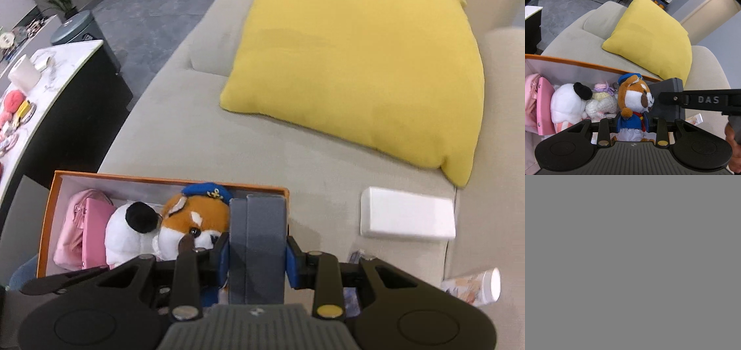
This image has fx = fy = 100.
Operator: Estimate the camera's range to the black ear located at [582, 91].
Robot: 6.0in.
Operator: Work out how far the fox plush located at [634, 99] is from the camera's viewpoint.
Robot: 5.1in.
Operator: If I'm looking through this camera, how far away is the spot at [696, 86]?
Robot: 17.3in.
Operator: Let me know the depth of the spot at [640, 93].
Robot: 5.2in.
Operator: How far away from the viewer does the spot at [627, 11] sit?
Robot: 11.4in.
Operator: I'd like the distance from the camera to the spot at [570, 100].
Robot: 5.6in.
